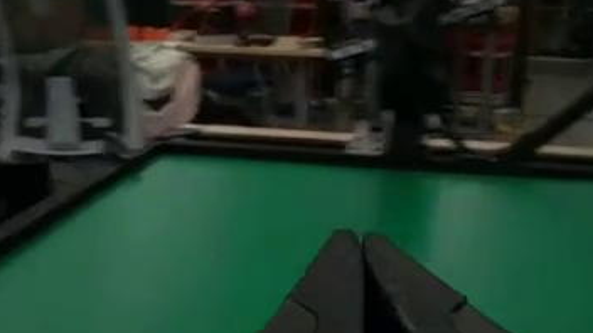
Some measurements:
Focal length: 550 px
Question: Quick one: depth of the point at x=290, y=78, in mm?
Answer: around 3334 millimeters

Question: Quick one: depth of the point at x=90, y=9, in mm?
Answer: around 1986 millimeters

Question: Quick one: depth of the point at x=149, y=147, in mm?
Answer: around 832 millimeters

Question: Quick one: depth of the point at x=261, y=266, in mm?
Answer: around 512 millimeters

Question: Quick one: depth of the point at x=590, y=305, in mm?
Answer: around 439 millimeters

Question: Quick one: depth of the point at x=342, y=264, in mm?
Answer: around 88 millimeters

